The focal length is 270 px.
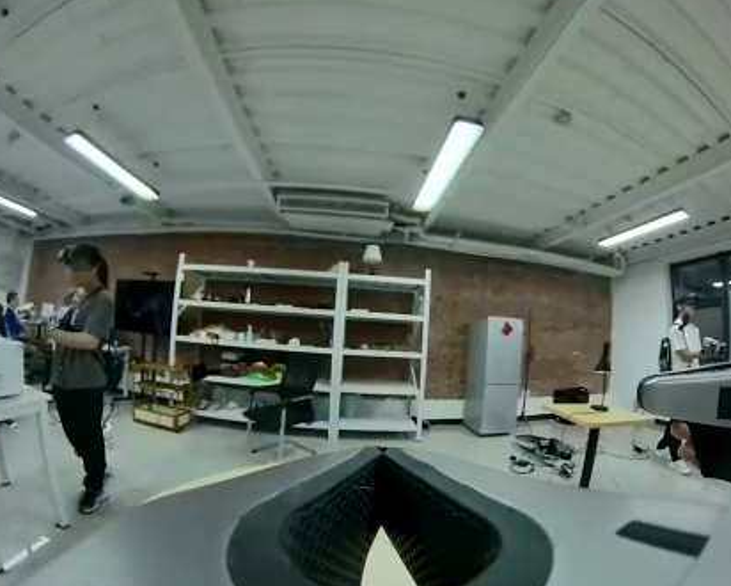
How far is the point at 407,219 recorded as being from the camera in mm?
3274

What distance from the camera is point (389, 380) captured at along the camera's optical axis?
128.83 inches

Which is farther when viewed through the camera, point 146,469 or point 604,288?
point 604,288

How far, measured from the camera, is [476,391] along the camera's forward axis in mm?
2986

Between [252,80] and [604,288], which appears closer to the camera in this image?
[252,80]

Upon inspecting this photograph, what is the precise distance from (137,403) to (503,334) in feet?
14.637

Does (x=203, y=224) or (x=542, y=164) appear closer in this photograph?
(x=542, y=164)

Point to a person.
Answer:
[82,373]

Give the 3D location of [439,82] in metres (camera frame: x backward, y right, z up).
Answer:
(-1.511, 0.463, 1.394)

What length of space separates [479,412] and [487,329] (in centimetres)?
100.4

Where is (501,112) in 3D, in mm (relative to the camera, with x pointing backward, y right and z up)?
(-1438, 837, 1161)

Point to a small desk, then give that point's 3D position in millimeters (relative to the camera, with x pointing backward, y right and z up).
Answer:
(609, 423), at (-1165, 1492, -769)

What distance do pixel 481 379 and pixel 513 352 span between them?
503 mm

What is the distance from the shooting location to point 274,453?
2.131 metres

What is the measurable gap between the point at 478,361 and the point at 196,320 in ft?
11.824

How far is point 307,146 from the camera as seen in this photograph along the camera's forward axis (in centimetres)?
228.3

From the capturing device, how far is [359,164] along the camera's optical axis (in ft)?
8.320

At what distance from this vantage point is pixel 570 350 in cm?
361.3

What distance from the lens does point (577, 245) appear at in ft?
12.209
